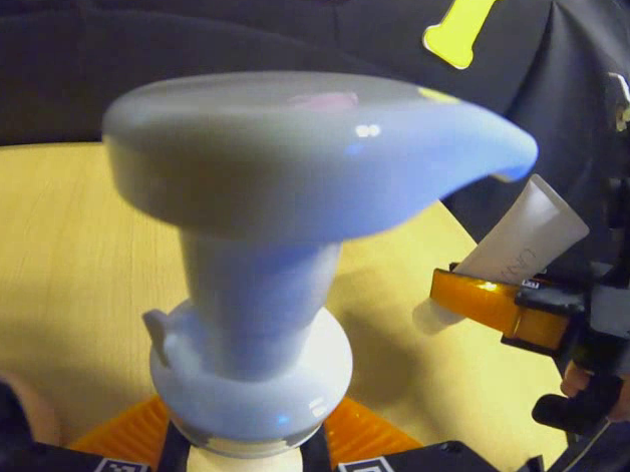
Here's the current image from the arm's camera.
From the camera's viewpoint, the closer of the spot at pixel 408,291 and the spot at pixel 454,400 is the spot at pixel 454,400.
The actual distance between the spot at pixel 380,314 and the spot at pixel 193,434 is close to 30.3 centimeters.
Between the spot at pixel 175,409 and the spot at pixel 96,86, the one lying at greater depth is the spot at pixel 96,86.
